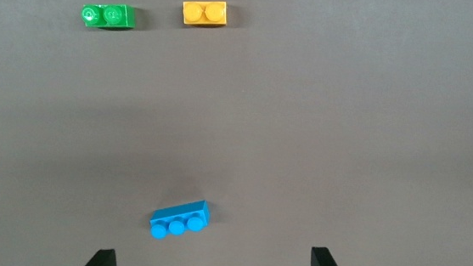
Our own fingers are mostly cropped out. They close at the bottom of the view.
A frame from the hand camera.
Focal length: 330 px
The range from the camera to the green two-stud brick at pixel (107, 15) is 18.6 inches.
The yellow block at pixel (205, 14) is at a depth of 18.6 inches.
Pointing the TCP at the green two-stud brick at pixel (107, 15) means moving it in the image up.
Depth aside, aligning with the yellow block at pixel (205, 14) needs a move of 1.3 inches left and 7.9 inches up.
The separation between the fingertips and the blue three-stud brick at pixel (180, 219) measures 16.6 inches.
